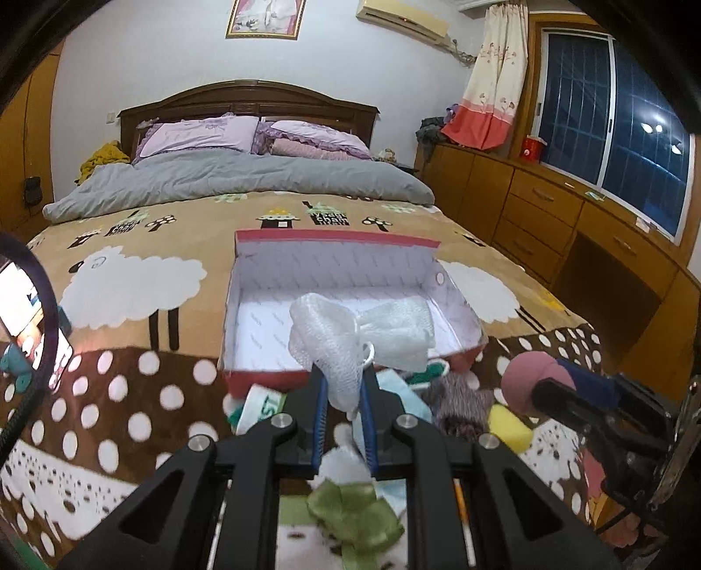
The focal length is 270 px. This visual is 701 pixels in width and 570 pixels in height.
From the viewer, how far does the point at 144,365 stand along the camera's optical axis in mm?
223

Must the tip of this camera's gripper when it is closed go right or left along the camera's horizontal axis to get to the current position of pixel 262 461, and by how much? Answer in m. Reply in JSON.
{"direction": "left", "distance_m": 0.020}

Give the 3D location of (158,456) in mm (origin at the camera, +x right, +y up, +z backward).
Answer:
(-153, -133, -161)

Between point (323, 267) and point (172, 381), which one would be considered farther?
point (323, 267)

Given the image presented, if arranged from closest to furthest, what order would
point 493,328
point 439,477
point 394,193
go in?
point 439,477 < point 493,328 < point 394,193

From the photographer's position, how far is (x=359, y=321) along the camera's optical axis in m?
0.128

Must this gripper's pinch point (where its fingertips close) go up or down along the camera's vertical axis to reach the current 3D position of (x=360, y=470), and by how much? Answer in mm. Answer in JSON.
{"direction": "down", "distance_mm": 98}

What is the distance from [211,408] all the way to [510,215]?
5.562 ft

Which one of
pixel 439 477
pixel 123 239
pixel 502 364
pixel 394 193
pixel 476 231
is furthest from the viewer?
pixel 476 231

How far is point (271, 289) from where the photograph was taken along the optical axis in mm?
357

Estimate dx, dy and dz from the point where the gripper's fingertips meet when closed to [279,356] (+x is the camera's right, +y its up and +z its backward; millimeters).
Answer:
(-63, -25, -145)

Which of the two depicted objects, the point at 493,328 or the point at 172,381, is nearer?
the point at 172,381

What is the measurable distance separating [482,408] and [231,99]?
223.4cm

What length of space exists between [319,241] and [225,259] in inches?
8.22

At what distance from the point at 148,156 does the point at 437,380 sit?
1.625 meters

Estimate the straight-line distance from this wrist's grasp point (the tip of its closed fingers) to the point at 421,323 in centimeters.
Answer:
4.8

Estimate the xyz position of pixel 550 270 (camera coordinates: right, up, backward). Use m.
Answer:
(1.126, 0.158, -1.096)

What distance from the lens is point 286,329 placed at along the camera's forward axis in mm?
306

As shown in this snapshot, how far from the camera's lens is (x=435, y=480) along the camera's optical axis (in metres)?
0.053

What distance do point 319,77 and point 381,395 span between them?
90.05 inches

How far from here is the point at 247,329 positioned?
0.978 ft

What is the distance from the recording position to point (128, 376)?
20.6 cm

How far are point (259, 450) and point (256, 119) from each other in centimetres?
180.7

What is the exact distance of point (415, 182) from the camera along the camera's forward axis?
1005 mm

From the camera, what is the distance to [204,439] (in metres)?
0.067

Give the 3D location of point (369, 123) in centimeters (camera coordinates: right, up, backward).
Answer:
(25.5, 146.0, -186.8)

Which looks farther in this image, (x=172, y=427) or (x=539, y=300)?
(x=539, y=300)
